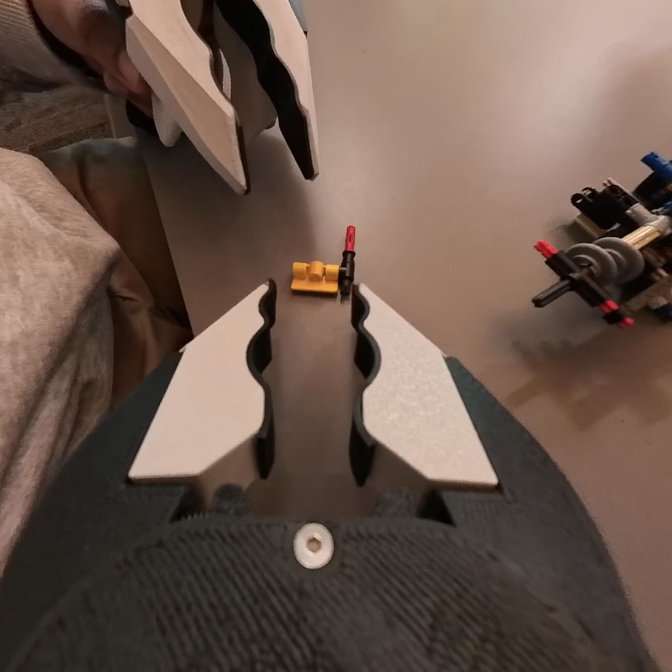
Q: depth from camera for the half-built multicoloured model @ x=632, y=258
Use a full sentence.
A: The estimated depth of the half-built multicoloured model @ x=632, y=258 from the camera is 12.6 centimetres.
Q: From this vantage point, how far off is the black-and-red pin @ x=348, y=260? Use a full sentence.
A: The camera's distance to the black-and-red pin @ x=348, y=260 comes out to 17.1 centimetres.
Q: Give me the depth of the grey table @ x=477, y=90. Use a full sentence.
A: The z-distance from the camera to the grey table @ x=477, y=90 is 21.4 centimetres.
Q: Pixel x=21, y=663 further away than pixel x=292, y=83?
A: No
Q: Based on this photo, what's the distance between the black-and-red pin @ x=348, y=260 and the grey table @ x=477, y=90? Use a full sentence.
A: The real-world distance between the black-and-red pin @ x=348, y=260 and the grey table @ x=477, y=90 is approximately 15.5 centimetres.
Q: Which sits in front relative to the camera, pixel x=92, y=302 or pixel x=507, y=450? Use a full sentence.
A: Looking at pixel x=92, y=302 and pixel x=507, y=450, the camera sits closer to pixel x=507, y=450.
